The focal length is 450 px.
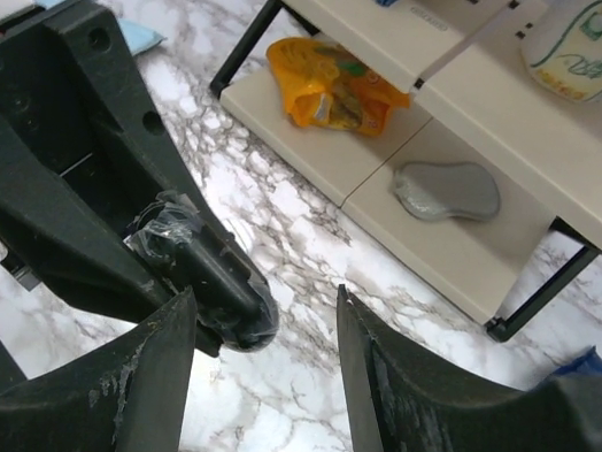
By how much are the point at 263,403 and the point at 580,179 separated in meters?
0.370

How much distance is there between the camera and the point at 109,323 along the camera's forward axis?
0.471 m

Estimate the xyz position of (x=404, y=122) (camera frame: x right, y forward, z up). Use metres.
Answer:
(0.154, 0.683, 0.154)

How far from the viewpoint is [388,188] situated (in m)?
0.613

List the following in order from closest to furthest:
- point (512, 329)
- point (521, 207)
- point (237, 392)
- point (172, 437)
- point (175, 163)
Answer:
1. point (172, 437)
2. point (175, 163)
3. point (237, 392)
4. point (512, 329)
5. point (521, 207)

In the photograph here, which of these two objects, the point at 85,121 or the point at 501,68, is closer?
the point at 85,121

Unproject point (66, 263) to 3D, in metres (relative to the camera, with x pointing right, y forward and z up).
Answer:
(-0.088, 0.164, -0.014)

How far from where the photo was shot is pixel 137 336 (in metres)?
0.102

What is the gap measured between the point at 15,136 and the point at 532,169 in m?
0.385

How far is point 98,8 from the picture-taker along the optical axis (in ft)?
0.490

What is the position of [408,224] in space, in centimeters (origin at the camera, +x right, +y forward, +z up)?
(13.8, 59.0, 0.1)

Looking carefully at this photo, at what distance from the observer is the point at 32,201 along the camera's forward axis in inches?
5.56

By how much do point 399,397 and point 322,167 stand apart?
546mm

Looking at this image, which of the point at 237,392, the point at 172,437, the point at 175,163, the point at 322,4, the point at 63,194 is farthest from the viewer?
the point at 237,392

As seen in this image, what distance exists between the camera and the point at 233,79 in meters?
0.674

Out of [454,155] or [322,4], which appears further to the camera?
[454,155]

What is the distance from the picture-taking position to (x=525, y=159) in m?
0.395

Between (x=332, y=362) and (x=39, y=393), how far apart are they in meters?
0.465

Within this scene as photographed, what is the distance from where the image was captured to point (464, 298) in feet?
1.812

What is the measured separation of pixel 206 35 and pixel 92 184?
613 millimetres

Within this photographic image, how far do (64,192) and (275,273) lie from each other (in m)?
0.405

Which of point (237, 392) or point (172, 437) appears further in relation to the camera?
point (237, 392)

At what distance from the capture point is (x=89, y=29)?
14.8 centimetres
